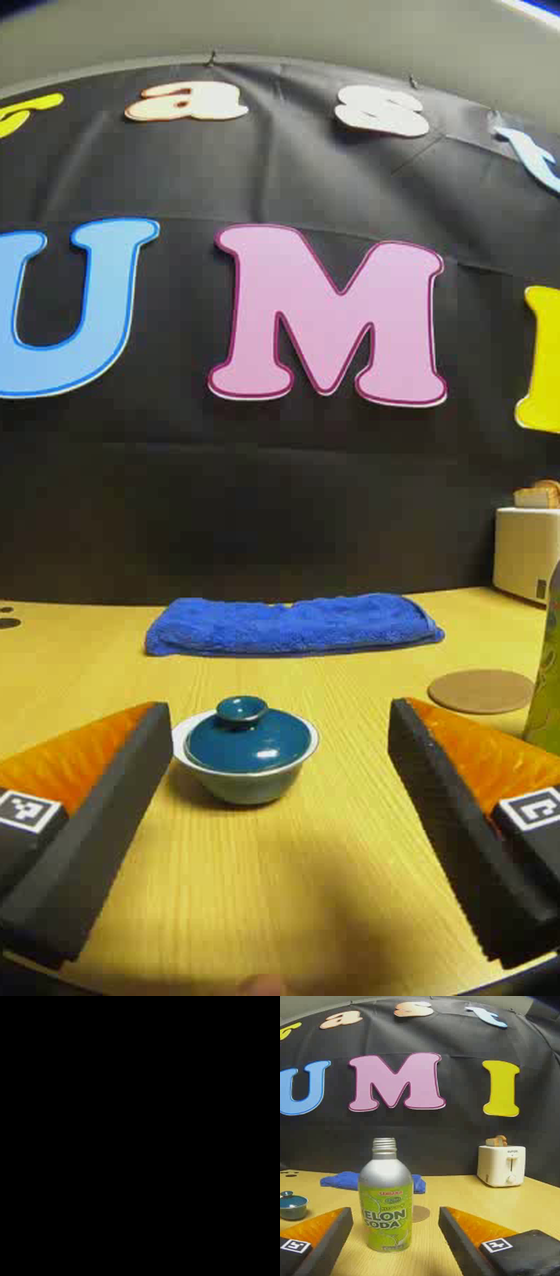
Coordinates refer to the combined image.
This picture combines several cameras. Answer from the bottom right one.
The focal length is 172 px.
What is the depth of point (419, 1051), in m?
0.610
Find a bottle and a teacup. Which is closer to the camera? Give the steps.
Bottle: at (385, 1197), depth: about 19.2 cm
Teacup: at (291, 1206), depth: about 27.9 cm
Depths: 19.2 < 27.9
Closer to the camera: bottle
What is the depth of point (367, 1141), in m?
0.711
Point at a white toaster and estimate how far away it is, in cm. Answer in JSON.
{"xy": [501, 1165], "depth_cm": 50.5}
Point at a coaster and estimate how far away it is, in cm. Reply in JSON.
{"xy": [421, 1213], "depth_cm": 36.5}
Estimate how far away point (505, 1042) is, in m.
0.545
